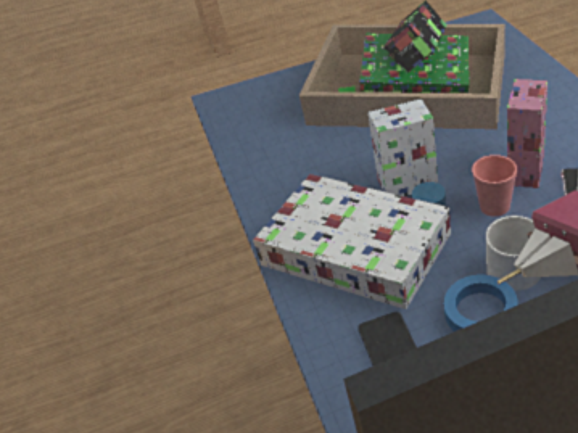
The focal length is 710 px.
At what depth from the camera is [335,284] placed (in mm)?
1144

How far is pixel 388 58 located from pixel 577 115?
40.9 cm

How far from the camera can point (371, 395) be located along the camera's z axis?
328mm

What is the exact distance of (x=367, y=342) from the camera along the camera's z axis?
1048 millimetres

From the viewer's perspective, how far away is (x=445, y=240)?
117.1cm

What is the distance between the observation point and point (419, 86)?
4.690 ft

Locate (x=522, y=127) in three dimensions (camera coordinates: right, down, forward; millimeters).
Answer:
(392, -150, 1153)

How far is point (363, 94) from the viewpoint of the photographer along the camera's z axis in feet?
4.673

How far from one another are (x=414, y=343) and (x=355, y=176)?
423mm

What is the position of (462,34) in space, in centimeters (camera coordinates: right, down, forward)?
(39.3, -41.4, 156.9)

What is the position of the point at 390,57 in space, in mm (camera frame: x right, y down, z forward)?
(214, -337, 1486)

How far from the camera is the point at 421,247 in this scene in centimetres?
109.6

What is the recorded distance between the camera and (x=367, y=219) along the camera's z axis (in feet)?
3.831

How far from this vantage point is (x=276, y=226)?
1201 millimetres
